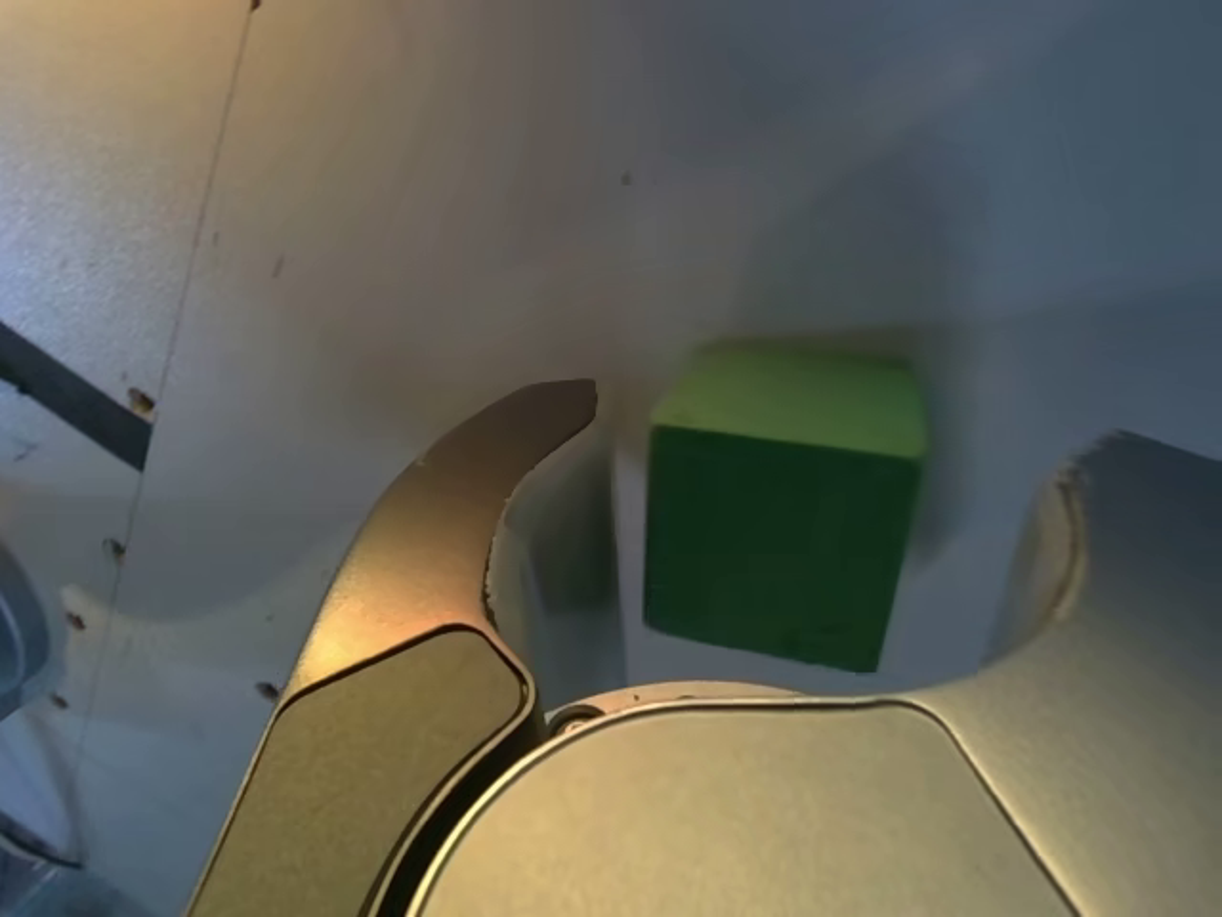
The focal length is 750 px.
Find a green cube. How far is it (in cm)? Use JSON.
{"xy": [787, 453], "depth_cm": 10.1}
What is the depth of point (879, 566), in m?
0.102
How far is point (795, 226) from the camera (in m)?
0.129
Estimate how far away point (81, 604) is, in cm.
25.7
